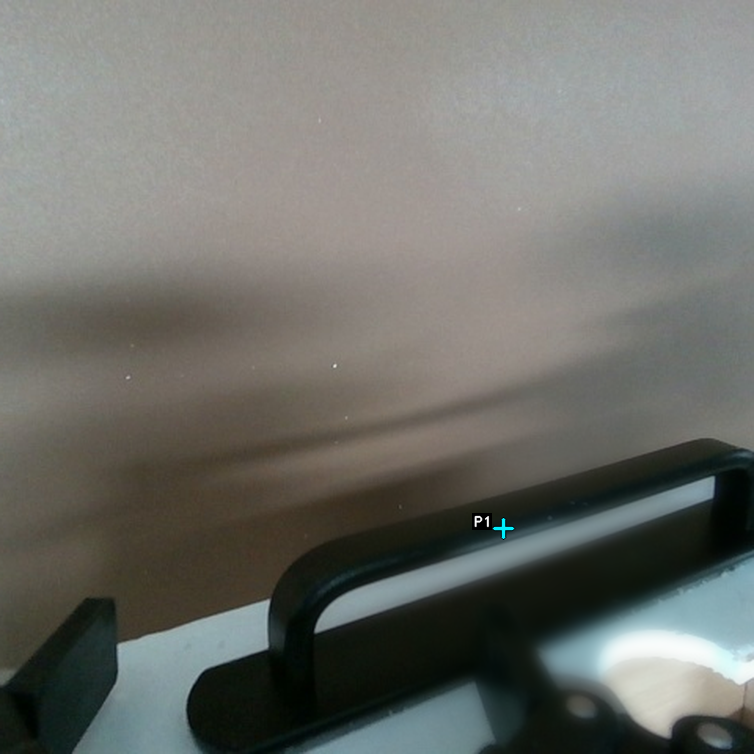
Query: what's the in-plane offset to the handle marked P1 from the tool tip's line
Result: right 5.6 cm and up 2.3 cm
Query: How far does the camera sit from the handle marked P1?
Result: approximately 16.5 cm
